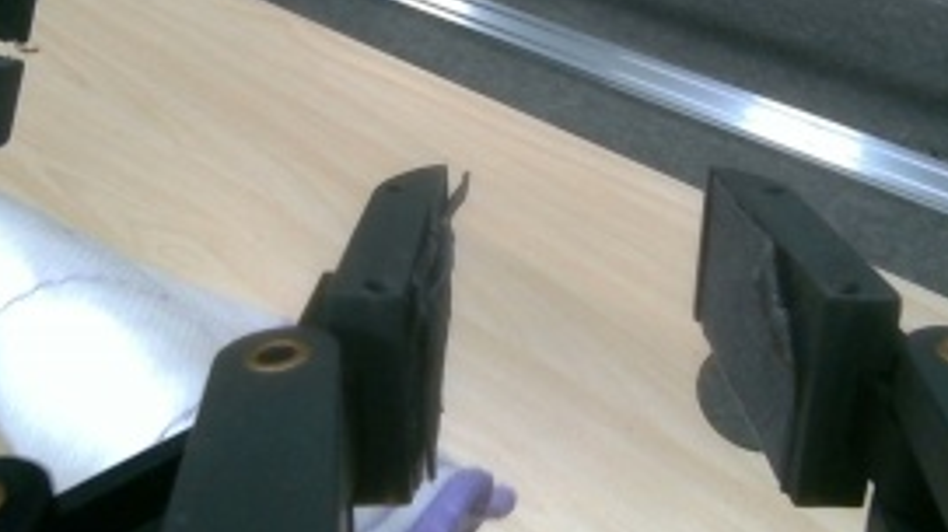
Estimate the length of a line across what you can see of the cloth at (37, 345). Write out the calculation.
Physical span ≈ 4.1 cm
Edge pixels: (0, 431), (85, 239)
Span in the image = √((85 − 0)² + (431 − 239)²) = 210 px
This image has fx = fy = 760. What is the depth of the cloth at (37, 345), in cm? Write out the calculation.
Distance from the camera = focal length × physical span / span in the image = 760 × 4.1 / 210 = 14.8 cm
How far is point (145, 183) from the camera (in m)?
0.419
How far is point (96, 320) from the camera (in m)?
0.142
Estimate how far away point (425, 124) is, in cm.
43.0
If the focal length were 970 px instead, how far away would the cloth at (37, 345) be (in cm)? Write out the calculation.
Distance from the camera = focal length × physical span / span in the image = 970 × 4.1 / 210 = 18.9 cm
